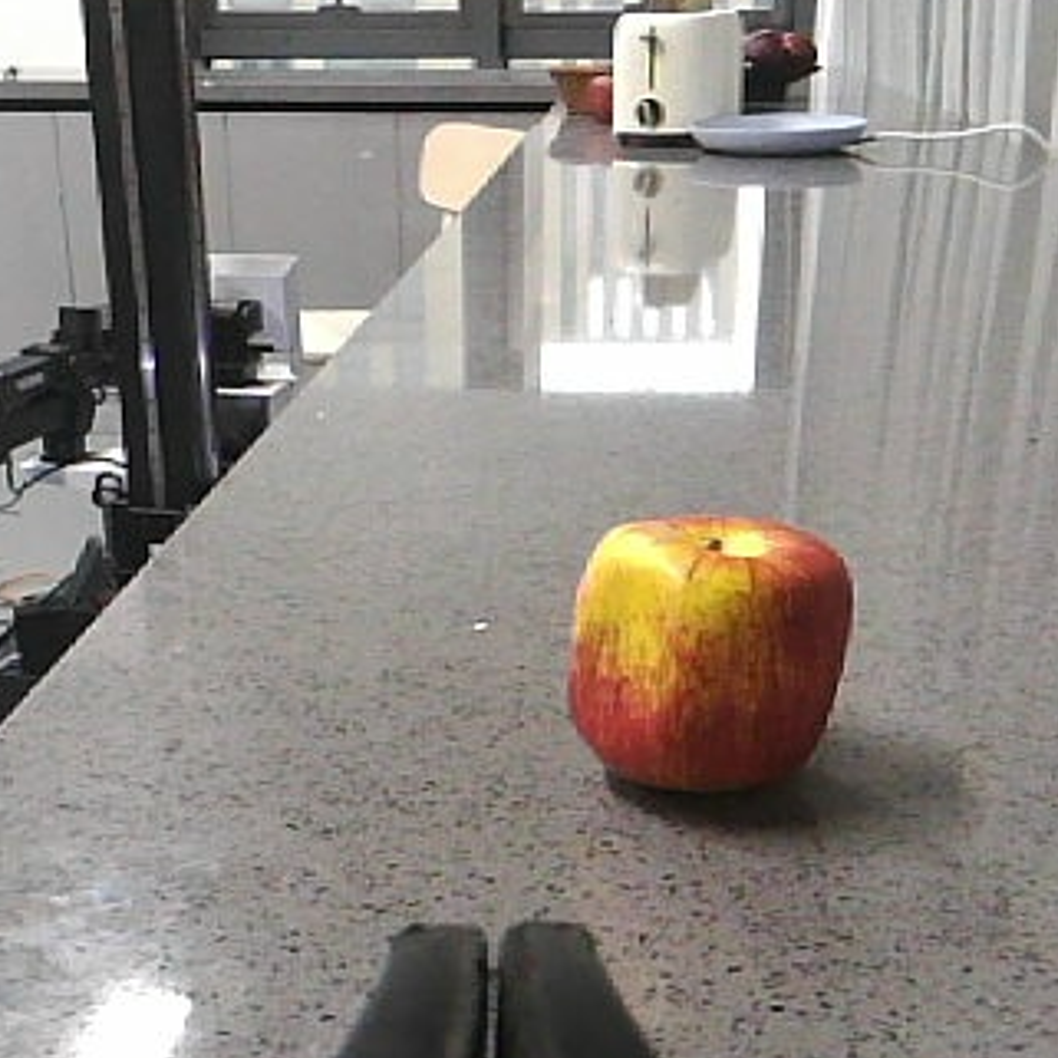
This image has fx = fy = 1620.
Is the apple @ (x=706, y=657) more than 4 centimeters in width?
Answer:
yes
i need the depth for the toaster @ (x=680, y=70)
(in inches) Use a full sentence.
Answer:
The distance from the camera to the toaster @ (x=680, y=70) is 87.3 inches.
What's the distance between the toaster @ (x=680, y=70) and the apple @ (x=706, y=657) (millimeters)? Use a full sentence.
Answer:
Going straight from the toaster @ (x=680, y=70) to the apple @ (x=706, y=657) covers 2000 millimeters.
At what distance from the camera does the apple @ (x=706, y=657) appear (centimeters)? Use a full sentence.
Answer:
Looking through the camera, the apple @ (x=706, y=657) is about 38.6 centimeters away.
